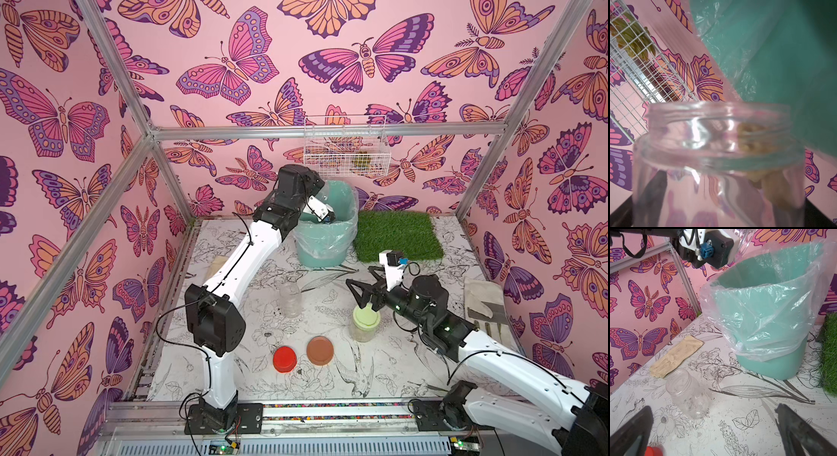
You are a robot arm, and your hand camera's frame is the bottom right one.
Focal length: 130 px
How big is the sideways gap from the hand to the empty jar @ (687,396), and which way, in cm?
Left 6.4 cm.
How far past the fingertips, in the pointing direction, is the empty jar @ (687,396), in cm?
About 14.8 cm.
